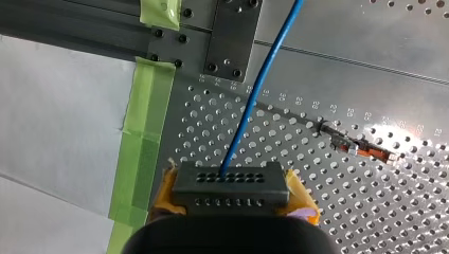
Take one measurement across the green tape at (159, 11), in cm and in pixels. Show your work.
Actual size ≈ 4.7 cm
Opposite edges: (141, 13), (179, 15)
Apparent size = sqrt((179 - 141)^2 + (15 - 13)^2) = 38 px
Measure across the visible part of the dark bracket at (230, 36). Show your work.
Actual size ≈ 5.0 cm
Opposite edges: (212, 32), (253, 42)
Apparent size = sqrt((253 - 212)^2 + (42 - 32)^2) = 42 px
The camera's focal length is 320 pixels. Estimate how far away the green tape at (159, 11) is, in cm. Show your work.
Depth = focal length * actual size / apparent size = 320 * 4.7 / 38 = 39.6 cm
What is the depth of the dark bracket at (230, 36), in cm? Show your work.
Depth = focal length * actual size / apparent size = 320 * 5.0 / 42 = 38.1 cm
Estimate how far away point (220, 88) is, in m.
0.387
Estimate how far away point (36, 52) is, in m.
0.414
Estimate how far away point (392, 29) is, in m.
0.356
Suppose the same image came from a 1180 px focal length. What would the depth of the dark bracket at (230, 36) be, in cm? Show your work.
Depth = focal length * actual size / apparent size = 1180 * 5.0 / 42 = 140.5 cm
